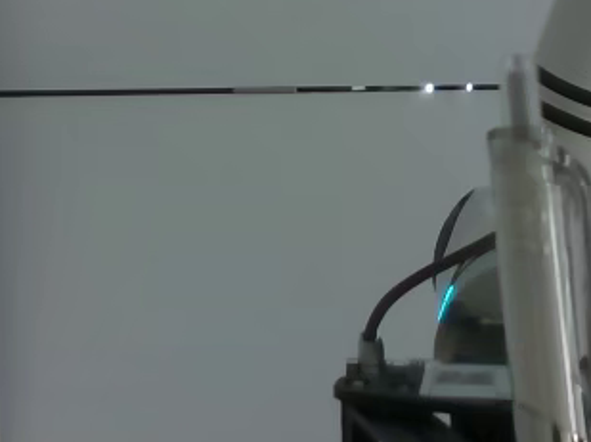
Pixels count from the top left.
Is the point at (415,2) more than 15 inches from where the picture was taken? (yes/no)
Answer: Yes
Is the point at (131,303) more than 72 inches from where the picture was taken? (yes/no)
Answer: No
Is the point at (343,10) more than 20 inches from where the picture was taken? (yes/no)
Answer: Yes
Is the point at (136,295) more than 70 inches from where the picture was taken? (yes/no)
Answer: No
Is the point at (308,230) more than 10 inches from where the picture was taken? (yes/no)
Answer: Yes
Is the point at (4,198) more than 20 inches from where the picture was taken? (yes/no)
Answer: Yes
